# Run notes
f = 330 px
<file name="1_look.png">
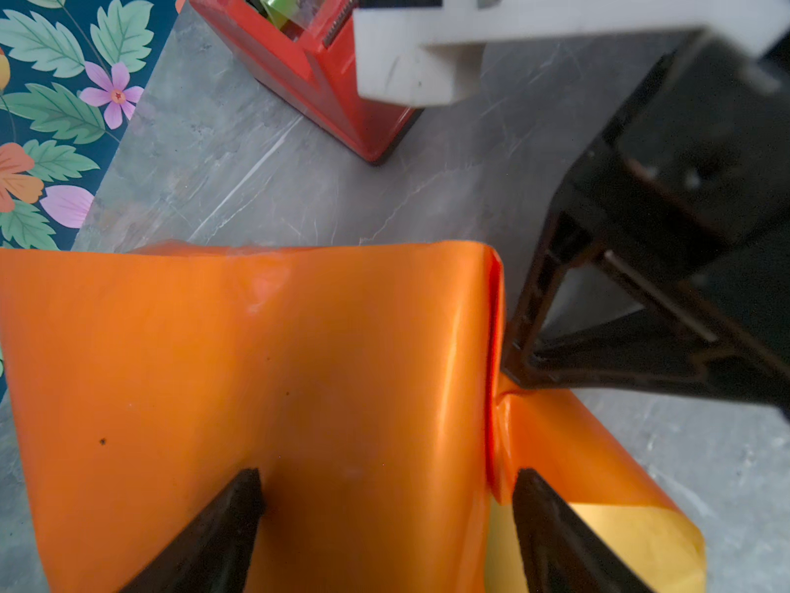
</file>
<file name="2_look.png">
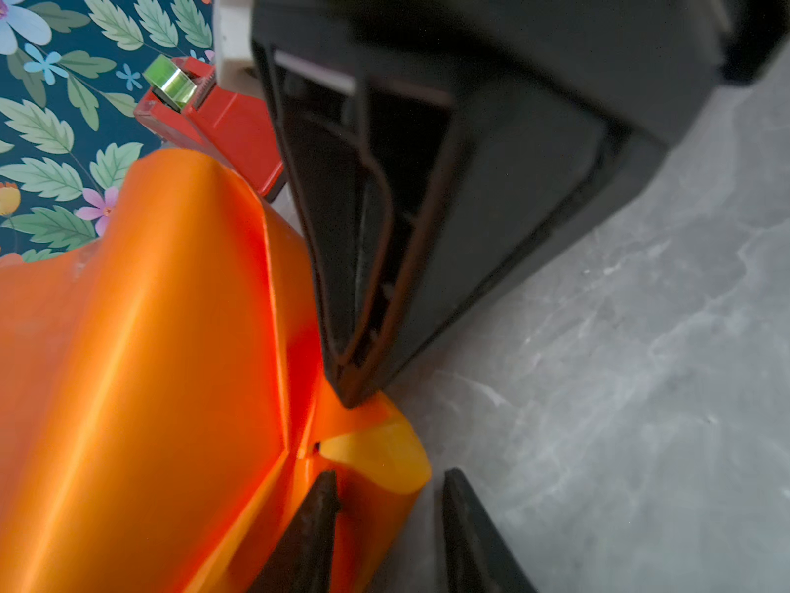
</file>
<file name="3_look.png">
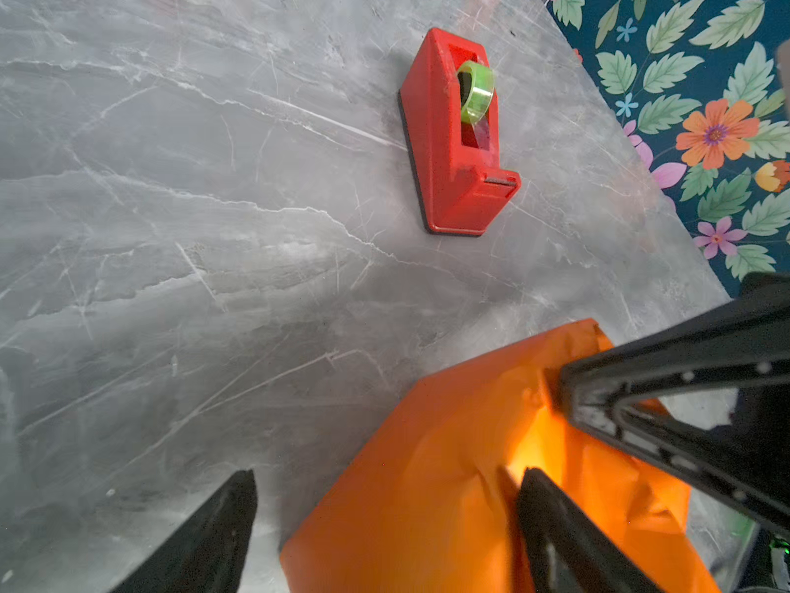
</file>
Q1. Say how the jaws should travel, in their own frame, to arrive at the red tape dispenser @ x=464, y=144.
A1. right 5.7 centimetres, then up 7.0 centimetres, then forward 23.0 centimetres

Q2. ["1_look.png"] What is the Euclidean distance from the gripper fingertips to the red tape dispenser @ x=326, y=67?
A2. 15.6 centimetres

